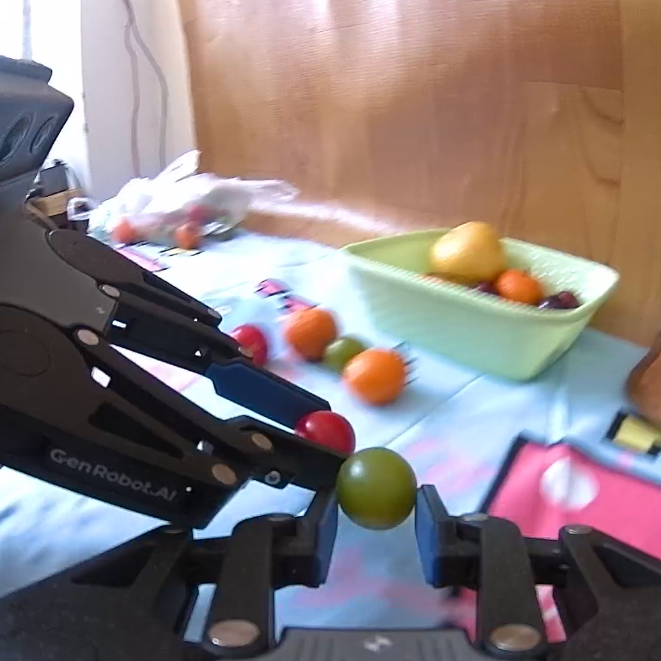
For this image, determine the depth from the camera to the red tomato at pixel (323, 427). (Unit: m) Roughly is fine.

Its depth is about 0.18 m.

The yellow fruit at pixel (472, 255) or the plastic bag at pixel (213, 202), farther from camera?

The plastic bag, by depth.

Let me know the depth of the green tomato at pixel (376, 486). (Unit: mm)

It's roughly 135 mm from the lens.

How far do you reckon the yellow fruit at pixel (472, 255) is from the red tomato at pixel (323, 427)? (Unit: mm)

235 mm or so.

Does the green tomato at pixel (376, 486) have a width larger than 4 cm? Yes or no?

no

